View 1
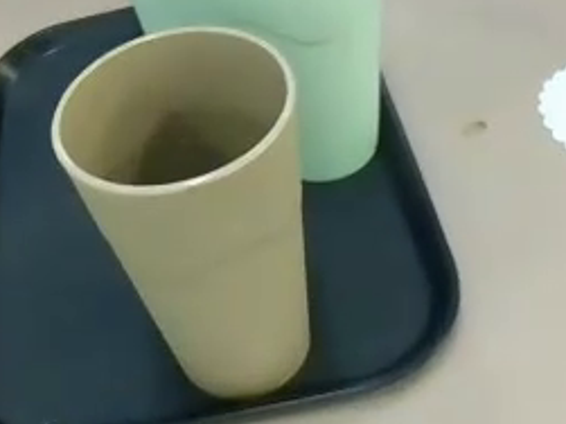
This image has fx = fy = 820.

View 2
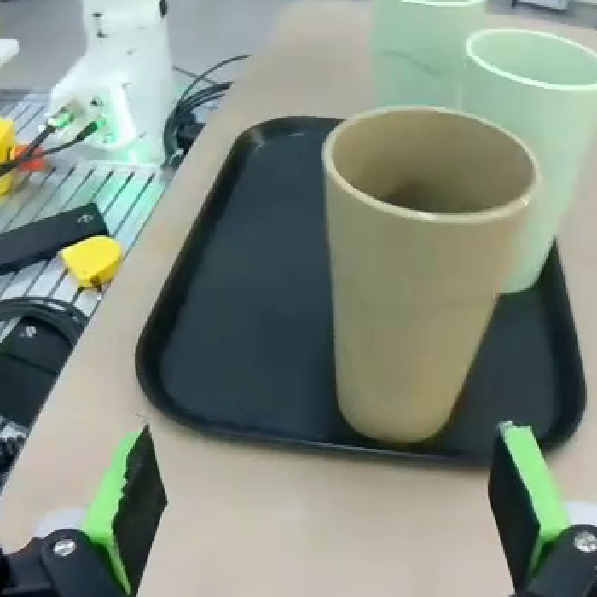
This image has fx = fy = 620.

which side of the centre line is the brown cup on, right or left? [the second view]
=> Right
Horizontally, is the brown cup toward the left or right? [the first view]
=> Left
